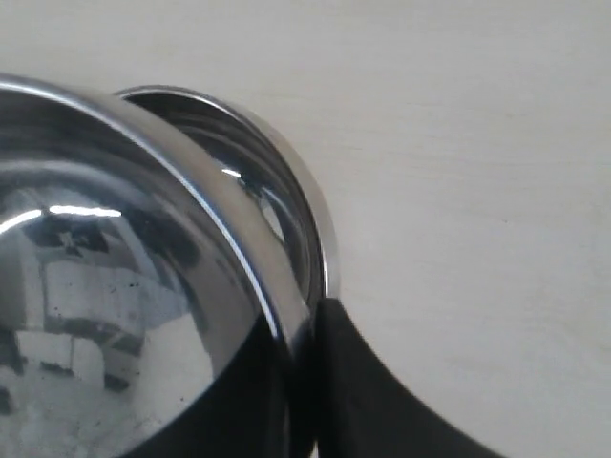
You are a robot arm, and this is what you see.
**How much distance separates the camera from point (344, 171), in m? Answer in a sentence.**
Relative to the camera, point (344, 171) sits at a depth of 0.217 m.

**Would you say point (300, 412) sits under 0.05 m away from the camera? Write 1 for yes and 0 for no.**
0

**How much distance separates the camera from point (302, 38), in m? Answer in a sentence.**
The z-distance from the camera to point (302, 38) is 0.218 m.

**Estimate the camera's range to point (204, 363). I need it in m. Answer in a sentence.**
From the viewpoint of this photo, point (204, 363) is 0.134 m away.

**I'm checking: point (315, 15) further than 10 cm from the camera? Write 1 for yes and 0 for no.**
1

